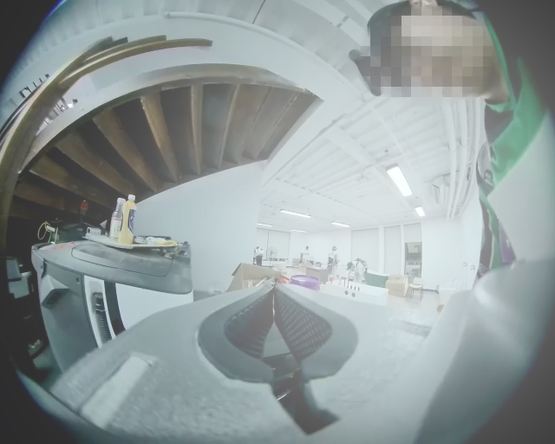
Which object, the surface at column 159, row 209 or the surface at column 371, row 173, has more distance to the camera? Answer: The surface at column 371, row 173
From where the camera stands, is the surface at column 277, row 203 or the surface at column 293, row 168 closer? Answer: The surface at column 293, row 168
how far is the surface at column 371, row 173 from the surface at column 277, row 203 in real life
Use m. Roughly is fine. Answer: 2.8 metres
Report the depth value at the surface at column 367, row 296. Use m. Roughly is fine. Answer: 2.2 metres
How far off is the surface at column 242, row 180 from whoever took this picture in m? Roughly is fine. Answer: 1.8 metres
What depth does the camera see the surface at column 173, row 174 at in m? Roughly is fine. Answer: 1.1 metres
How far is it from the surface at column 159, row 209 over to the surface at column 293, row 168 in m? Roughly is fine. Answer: 2.2 metres
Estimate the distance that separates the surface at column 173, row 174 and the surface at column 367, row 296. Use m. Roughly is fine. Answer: 3.8 metres
